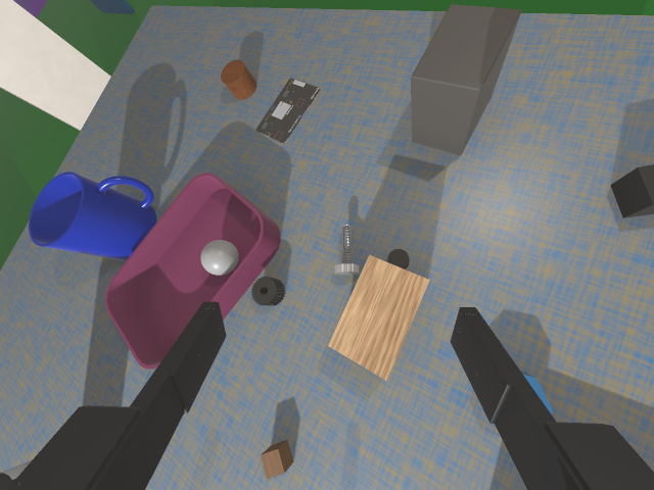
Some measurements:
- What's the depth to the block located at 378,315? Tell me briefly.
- I'd estimate 8.2 in.
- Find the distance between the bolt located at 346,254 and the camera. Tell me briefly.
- 10.4 in from the camera.
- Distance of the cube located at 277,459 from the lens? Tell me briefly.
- About 9.3 in.
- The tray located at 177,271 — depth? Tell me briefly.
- Around 13.4 in.
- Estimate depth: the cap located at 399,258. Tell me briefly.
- Somewhere near 9.9 in.
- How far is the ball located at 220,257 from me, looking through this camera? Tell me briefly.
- About 11.1 in from the camera.
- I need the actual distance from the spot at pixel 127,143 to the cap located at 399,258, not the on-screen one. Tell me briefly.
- Best guess: 18.8 in.
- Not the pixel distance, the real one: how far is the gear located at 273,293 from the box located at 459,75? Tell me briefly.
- Just about 9.6 in.
